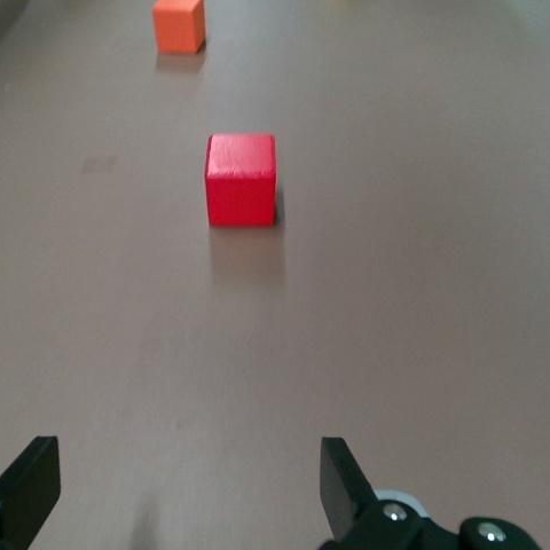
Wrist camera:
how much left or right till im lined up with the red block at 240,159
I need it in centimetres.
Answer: right by 2.4 centimetres
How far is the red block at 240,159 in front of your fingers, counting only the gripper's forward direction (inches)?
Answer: 6.0 inches
